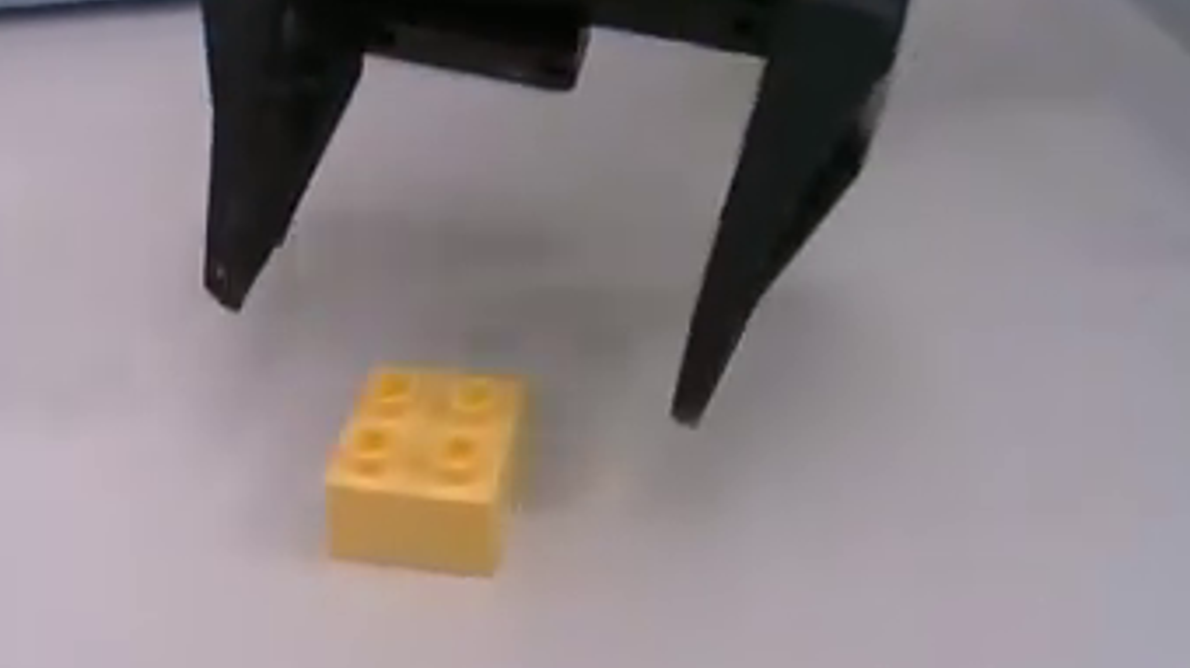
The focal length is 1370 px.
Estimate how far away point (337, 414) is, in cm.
29.5
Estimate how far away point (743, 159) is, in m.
0.235
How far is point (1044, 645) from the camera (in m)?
0.235
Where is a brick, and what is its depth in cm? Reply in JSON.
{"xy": [428, 466], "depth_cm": 25.0}
